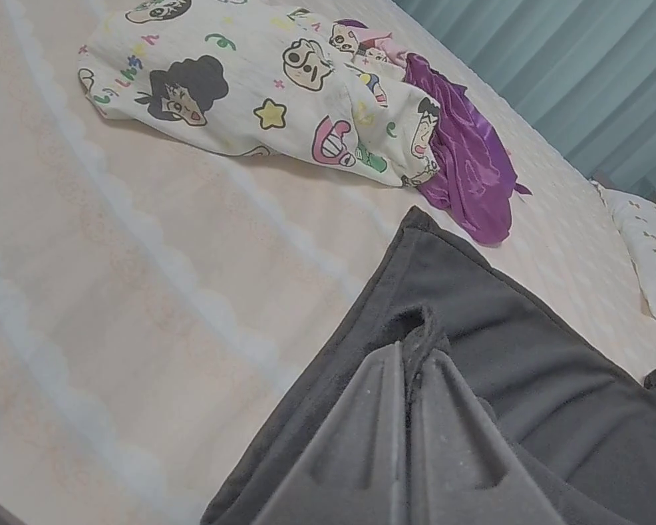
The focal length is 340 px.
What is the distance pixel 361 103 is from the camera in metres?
0.26

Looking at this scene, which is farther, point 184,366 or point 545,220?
point 545,220

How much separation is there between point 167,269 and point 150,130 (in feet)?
0.34

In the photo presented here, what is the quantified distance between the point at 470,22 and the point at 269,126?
4.799ft

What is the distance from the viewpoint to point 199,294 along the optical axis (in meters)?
0.18

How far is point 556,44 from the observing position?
102.0cm

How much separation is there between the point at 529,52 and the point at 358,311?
149.5 cm

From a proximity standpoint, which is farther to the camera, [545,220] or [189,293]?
[545,220]

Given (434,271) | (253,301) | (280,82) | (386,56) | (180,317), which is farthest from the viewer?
(386,56)

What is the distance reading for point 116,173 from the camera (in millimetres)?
187

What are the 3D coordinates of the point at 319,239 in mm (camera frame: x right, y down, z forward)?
(-6, -15, 239)

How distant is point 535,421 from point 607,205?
100.5 centimetres

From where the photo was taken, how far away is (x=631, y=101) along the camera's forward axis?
3.187 feet

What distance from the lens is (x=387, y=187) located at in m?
0.31

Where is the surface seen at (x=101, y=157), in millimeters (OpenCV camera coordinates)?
(-137, -54, 186)

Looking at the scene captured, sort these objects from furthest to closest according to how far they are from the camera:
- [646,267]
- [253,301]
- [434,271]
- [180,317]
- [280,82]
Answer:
1. [646,267]
2. [434,271]
3. [280,82]
4. [253,301]
5. [180,317]

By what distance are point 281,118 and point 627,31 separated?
61.40 inches

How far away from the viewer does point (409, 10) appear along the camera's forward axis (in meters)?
1.26

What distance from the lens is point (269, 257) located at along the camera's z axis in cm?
21.3

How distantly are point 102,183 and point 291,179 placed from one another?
0.421 feet

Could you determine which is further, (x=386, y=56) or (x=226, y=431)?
(x=386, y=56)

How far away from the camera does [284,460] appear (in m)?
0.15

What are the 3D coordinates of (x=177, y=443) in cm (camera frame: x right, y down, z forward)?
(-6.4, 7.7, 14.1)
